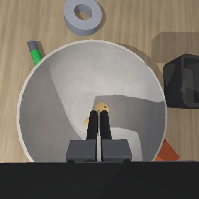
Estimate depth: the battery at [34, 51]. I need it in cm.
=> 20.1 cm
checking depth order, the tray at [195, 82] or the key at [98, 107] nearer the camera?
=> The key
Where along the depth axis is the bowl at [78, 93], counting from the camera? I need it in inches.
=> 8.5 in
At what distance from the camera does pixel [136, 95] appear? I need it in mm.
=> 211 mm
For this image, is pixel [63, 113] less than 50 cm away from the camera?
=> Yes
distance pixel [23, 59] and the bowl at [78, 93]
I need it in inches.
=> 4.2 in
